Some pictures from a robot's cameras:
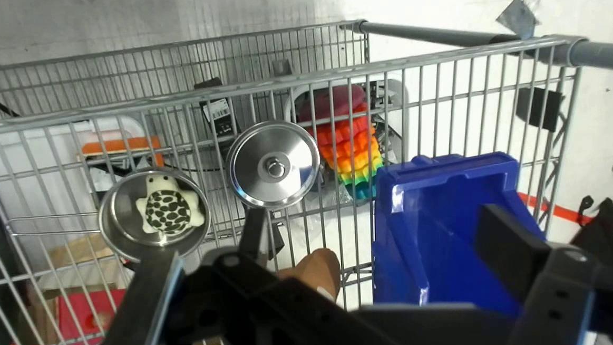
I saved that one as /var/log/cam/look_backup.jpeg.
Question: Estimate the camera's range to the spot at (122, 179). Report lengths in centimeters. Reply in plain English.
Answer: The spot at (122, 179) sits 35.9 centimeters from the camera.

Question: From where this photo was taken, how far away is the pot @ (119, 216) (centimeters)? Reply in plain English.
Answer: The estimated depth of the pot @ (119, 216) from the camera is 37.0 centimeters.

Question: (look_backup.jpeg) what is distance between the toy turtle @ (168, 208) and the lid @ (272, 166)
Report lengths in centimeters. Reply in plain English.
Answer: The vector from the toy turtle @ (168, 208) to the lid @ (272, 166) has a length of 11.2 centimeters.

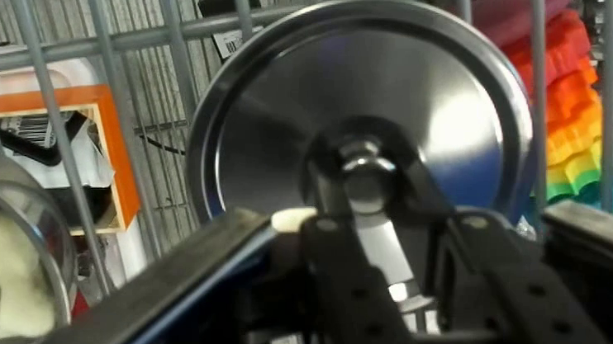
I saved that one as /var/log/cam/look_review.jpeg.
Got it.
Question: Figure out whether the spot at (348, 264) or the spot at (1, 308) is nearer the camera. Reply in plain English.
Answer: Of the spot at (1, 308) and the spot at (348, 264), the lower depth value goes to the spot at (348, 264).

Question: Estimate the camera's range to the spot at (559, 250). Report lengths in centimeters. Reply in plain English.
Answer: From the look of it, the spot at (559, 250) is 12.2 centimeters from the camera.

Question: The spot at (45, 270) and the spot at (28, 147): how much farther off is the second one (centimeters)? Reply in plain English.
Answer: The spot at (28, 147) is more remote from the camera than the spot at (45, 270) by 38.7 centimeters.

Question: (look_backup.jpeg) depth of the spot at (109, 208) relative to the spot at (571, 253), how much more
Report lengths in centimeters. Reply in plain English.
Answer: Seen from the camera, the spot at (109, 208) lies further off than the spot at (571, 253) by about 24.9 centimeters.

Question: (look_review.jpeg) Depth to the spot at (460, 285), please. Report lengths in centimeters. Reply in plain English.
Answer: The camera sees the spot at (460, 285) at a depth of 10.8 centimeters.

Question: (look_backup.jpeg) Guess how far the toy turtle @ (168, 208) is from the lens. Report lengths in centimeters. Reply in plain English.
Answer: In camera coordinates, the toy turtle @ (168, 208) has a depth of 36.0 centimeters.

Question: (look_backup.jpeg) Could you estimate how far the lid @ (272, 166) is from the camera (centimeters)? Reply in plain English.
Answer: The lid @ (272, 166) is at a depth of 40.7 centimeters.

